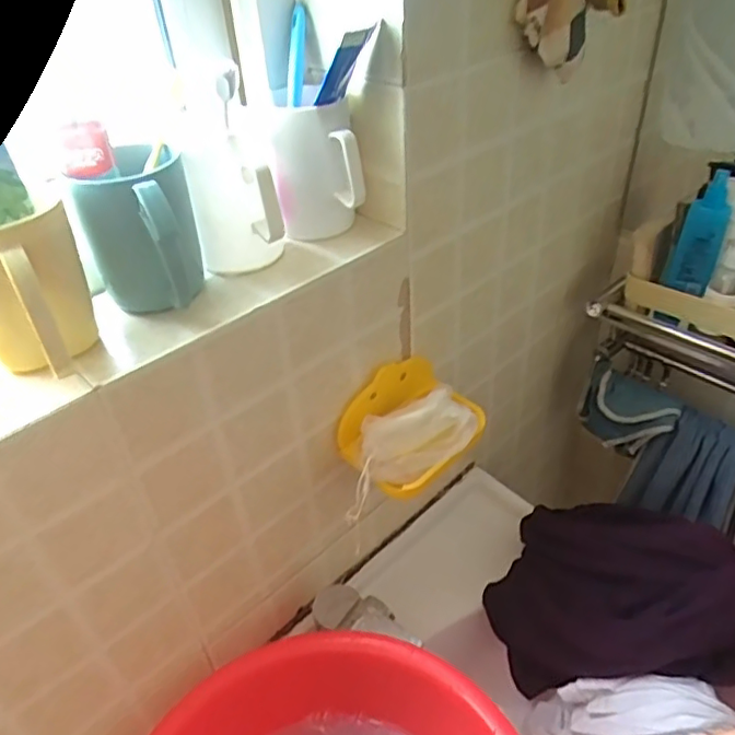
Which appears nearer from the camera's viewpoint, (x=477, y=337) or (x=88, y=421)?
(x=88, y=421)

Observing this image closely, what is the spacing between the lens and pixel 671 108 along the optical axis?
28.47 inches

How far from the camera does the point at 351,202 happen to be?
53.4cm

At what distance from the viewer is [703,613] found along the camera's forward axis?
57.4 cm

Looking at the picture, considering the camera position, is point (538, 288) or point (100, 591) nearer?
point (100, 591)

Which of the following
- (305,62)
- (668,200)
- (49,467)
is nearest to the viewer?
(49,467)

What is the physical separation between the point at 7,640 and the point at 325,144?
1.447ft

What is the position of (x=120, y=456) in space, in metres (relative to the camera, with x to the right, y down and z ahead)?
(-0.177, 0.064, 0.447)

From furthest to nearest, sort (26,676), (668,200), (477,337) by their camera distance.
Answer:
(668,200)
(477,337)
(26,676)

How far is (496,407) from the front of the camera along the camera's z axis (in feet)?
2.69

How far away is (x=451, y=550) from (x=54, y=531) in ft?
1.64

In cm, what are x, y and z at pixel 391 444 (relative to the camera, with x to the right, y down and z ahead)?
(2.2, 7.2, 58.3)

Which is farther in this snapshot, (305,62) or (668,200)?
(668,200)

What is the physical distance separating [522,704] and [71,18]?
101.9 cm

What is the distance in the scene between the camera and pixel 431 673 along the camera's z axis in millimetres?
555

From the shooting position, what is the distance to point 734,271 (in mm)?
693

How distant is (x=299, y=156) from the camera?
0.53 m

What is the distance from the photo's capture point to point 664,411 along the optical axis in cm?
78.8

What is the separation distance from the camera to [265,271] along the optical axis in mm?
527

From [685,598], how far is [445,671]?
23.3cm

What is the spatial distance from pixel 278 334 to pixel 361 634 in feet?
0.97

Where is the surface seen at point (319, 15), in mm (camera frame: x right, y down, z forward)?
(-40, -296, 525)

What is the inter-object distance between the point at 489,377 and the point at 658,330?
0.681 feet
